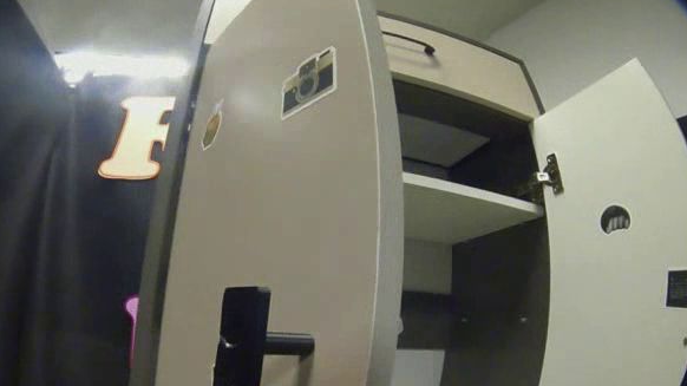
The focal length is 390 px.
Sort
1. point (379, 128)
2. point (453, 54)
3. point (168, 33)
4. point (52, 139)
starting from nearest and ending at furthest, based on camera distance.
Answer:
point (379, 128) < point (453, 54) < point (52, 139) < point (168, 33)

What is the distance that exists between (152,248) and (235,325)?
0.735ft

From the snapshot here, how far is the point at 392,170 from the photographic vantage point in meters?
0.130

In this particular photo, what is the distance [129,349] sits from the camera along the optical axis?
71.7cm

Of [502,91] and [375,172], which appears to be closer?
[375,172]

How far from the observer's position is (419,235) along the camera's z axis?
700 millimetres

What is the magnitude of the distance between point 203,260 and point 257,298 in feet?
0.438

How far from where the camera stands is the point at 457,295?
27.86 inches

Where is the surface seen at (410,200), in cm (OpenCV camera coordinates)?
(9.1, 0.8, 50.8)

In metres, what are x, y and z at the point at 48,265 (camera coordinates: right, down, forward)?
(-0.716, 0.174, 0.704)

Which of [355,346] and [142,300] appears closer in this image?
[355,346]

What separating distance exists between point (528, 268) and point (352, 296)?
1.650 feet

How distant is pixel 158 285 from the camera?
0.285 m

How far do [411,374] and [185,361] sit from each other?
57.5 cm

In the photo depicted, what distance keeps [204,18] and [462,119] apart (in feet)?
1.320

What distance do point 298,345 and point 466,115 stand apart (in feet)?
1.722

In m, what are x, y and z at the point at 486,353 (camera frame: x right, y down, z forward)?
(0.265, 0.283, 0.564)

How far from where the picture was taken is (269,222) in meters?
0.175

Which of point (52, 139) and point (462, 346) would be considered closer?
point (462, 346)

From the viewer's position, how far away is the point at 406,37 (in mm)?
505

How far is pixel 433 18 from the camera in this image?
6.186 ft

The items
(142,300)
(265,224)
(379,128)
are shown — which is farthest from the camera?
(142,300)

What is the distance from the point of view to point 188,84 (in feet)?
1.244
